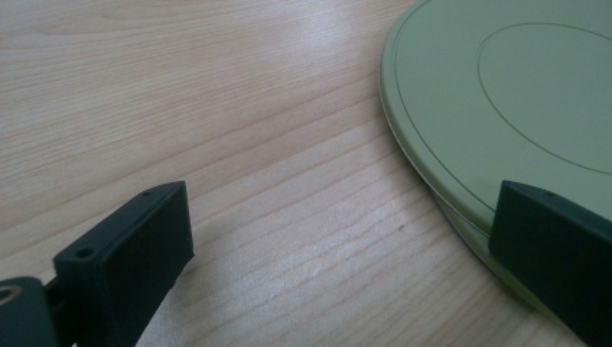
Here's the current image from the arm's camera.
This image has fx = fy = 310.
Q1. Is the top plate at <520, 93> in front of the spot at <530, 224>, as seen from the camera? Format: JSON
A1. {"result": false}

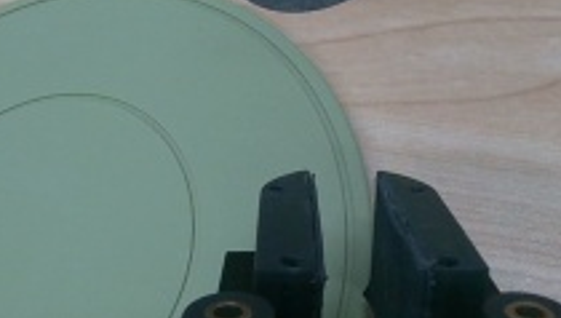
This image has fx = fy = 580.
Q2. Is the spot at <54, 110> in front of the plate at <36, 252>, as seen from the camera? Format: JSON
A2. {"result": false}

